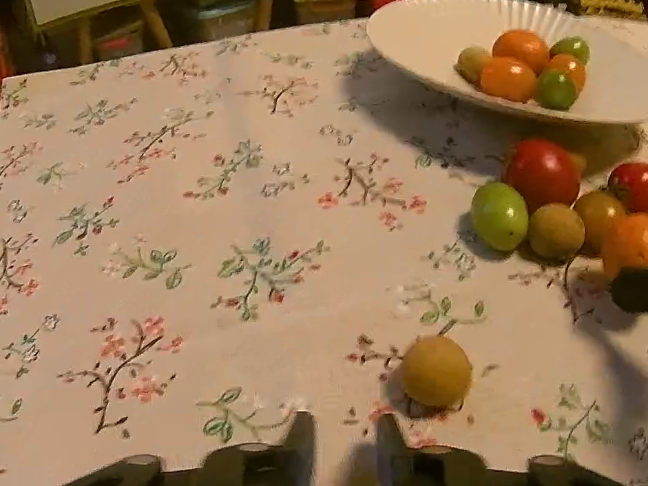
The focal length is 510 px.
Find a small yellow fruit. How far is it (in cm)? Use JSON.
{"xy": [437, 370], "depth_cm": 16.9}
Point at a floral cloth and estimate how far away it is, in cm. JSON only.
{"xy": [193, 246], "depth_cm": 23.4}
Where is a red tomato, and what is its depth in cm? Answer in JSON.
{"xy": [636, 184], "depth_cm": 22.0}
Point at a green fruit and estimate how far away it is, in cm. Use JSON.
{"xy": [498, 211], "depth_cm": 21.9}
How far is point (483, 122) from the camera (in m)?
0.300
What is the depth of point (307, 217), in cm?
24.4
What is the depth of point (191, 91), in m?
0.328
